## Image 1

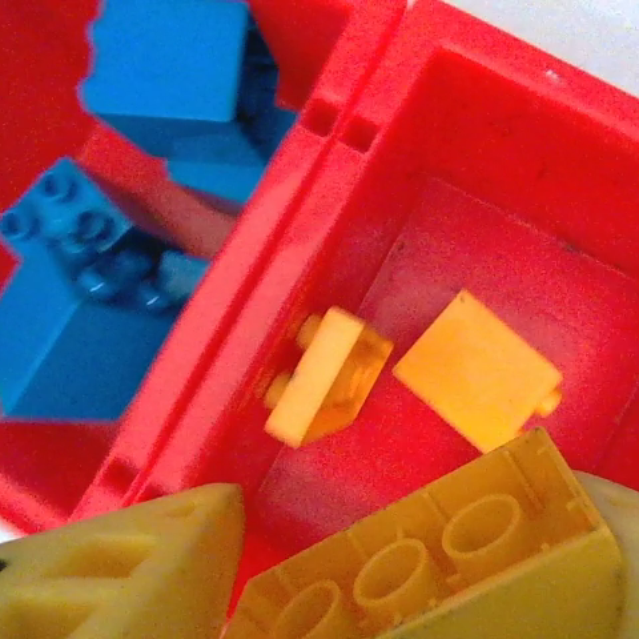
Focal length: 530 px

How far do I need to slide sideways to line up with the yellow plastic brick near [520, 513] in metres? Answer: right: 0.018
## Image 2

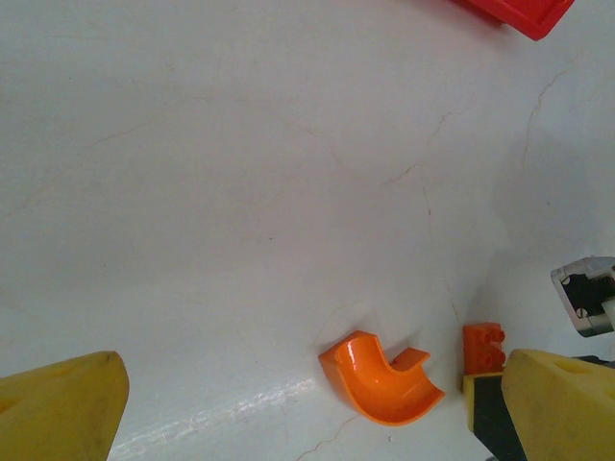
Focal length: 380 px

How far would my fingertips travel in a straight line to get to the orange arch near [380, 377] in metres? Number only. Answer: 0.144
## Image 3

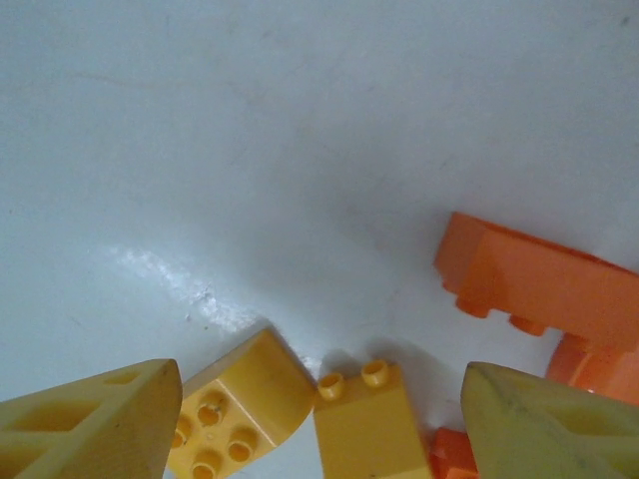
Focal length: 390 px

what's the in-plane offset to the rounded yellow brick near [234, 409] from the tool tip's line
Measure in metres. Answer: left: 0.028 / down: 0.034
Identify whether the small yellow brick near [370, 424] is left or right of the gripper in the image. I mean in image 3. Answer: right
